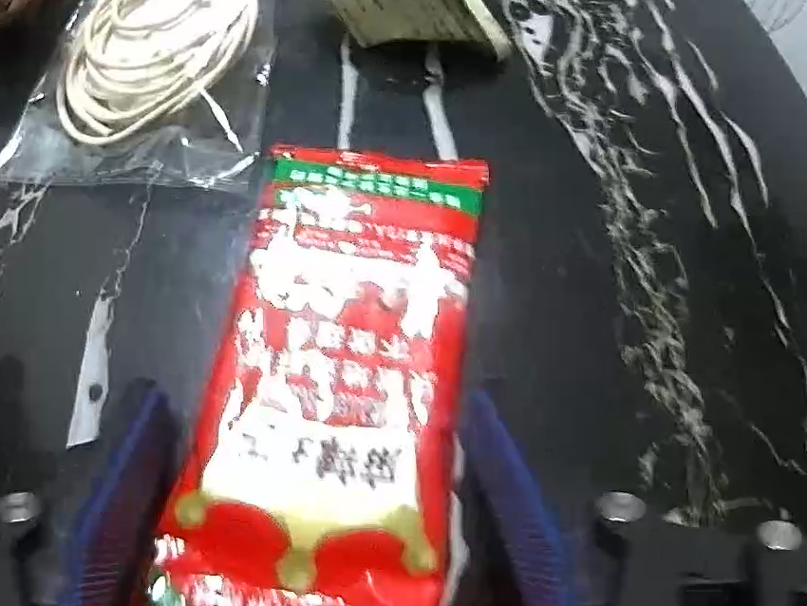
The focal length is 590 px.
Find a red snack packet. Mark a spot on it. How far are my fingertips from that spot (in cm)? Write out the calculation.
Where the fingertips would meet: at (324, 394), depth ≈ 12.9 cm
Red snack packet: at (302, 530), depth ≈ 9.4 cm
Forward = object depth - fingertip depth = 9.4 - 12.9 = -3.5 cm
Right of the fingertips ≈ -0.4 cm
Down from the fingertips ≈ 1.6 cm
Distance = √(forward² + right² + down²) = √((-3.5)² + (-0.4)² + 1.6²) = 3.9 cm
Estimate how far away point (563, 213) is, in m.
0.15
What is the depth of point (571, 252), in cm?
14.8
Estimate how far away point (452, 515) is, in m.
0.11
